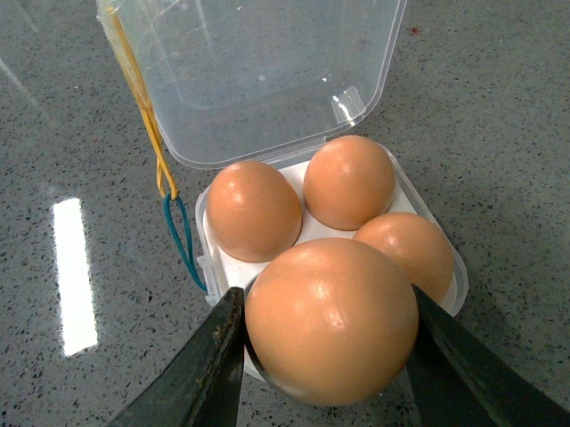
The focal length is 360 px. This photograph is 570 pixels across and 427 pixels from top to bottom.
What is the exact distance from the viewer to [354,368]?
74 mm

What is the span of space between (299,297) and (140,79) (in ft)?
0.303

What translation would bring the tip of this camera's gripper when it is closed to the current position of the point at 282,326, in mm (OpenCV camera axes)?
(-8, 2, -22)

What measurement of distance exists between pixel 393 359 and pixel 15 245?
22.1 centimetres

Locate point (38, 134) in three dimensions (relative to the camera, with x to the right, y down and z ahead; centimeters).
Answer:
(-17.7, -6.0, 25.1)

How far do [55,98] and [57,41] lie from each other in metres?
0.082

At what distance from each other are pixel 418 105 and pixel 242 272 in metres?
0.181

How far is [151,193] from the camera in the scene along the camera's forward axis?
218mm

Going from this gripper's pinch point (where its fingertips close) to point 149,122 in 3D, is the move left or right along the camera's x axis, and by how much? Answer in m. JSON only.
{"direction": "left", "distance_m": 0.058}

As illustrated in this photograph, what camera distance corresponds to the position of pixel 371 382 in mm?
76

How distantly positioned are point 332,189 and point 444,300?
0.062m

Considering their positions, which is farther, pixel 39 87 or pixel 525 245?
pixel 39 87

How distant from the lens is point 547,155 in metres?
0.219

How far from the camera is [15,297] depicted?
0.613 feet

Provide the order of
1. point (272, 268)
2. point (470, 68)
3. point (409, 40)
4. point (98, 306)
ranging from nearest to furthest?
point (272, 268)
point (98, 306)
point (470, 68)
point (409, 40)

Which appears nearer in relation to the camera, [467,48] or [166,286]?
[166,286]

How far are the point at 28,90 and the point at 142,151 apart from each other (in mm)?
129

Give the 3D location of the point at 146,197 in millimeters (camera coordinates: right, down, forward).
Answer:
(-85, -12, 216)

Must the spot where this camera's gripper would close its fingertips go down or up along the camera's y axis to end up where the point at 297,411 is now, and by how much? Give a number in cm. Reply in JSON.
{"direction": "down", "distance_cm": 6.1}

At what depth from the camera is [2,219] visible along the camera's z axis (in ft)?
0.702

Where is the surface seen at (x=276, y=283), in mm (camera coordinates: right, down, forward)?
(-2, 16, 84)

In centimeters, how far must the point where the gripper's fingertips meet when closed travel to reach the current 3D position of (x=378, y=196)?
6.9

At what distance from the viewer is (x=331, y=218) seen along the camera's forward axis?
0.159 m

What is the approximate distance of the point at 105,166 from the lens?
232 millimetres

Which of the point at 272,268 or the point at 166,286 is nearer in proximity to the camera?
the point at 272,268

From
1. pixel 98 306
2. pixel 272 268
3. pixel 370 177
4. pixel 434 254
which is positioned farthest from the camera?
pixel 98 306

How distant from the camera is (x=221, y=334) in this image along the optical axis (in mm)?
76
